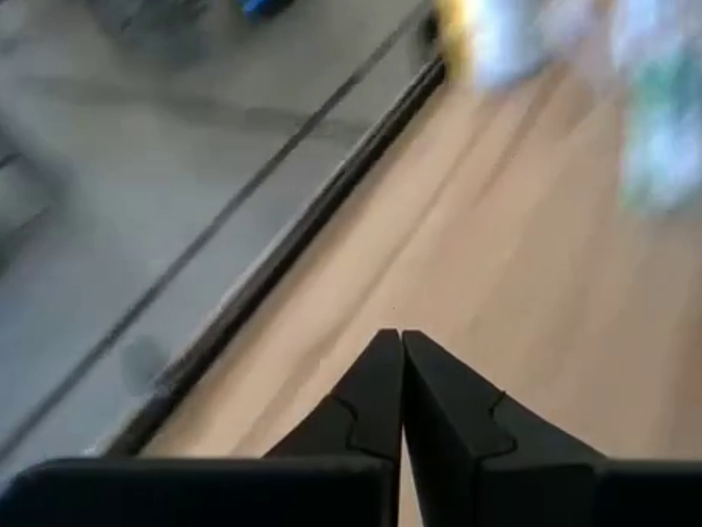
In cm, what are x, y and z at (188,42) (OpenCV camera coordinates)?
(-109.7, -148.8, 339.2)

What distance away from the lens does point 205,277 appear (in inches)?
76.37

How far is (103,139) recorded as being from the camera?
3020mm

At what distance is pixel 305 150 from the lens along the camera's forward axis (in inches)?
90.42

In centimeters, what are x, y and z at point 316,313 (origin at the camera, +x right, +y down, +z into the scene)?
(-3.2, 4.5, 45.6)

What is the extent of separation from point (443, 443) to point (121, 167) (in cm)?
300.8

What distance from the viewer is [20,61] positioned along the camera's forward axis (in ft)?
10.64

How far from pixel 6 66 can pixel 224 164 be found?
1.96 m

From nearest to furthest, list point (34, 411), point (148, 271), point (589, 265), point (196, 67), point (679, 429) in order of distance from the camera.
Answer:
1. point (679, 429)
2. point (589, 265)
3. point (34, 411)
4. point (148, 271)
5. point (196, 67)

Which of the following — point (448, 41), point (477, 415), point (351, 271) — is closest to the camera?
point (477, 415)

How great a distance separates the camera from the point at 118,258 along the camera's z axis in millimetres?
2176

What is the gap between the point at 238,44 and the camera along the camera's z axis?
10.909ft

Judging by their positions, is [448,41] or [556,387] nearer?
[556,387]

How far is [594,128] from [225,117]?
2.51m

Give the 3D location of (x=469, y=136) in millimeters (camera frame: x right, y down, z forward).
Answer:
(129, -139, 550)

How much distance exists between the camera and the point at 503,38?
53.6 cm

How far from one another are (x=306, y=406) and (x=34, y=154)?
3311 mm

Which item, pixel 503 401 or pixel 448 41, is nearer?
pixel 503 401

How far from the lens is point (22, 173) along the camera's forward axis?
2872 mm

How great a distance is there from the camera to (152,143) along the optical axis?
2.81 m

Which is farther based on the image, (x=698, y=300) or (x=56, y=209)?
(x=56, y=209)

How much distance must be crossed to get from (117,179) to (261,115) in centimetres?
84.4

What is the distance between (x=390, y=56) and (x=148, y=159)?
139.3 cm
